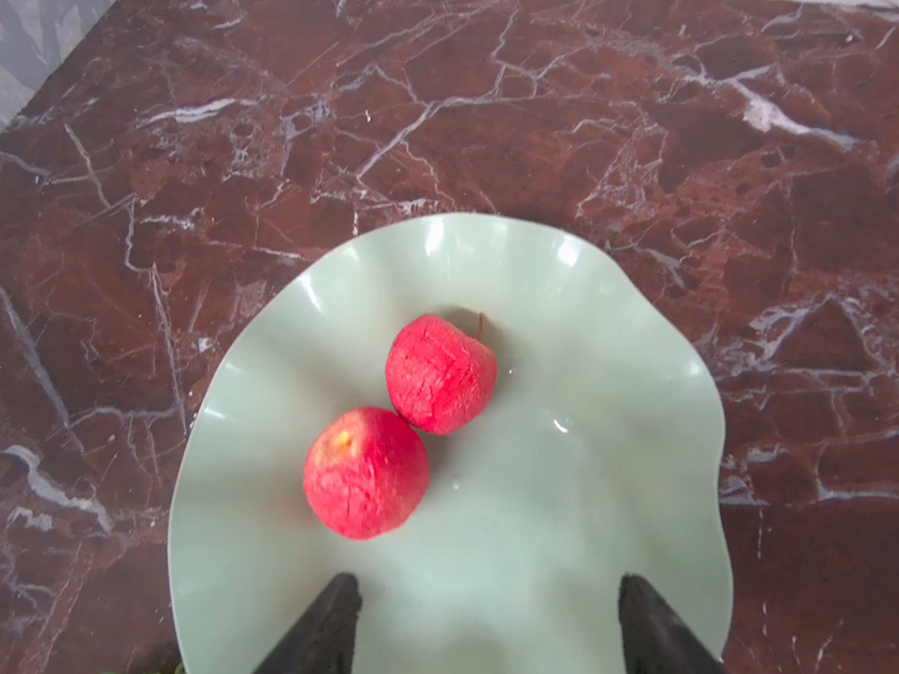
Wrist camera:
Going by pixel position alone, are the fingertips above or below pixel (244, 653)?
Above
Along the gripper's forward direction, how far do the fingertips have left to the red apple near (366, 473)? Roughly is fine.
0.08 metres
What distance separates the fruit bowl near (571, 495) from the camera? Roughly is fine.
0.21 metres
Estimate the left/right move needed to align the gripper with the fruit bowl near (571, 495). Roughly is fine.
Right: 0.04 metres
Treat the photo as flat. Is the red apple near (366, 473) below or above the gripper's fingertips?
Above
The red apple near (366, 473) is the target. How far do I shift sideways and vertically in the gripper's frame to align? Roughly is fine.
Left: 0.05 metres and down: 0.04 metres
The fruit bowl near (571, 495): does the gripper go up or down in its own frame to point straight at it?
Down
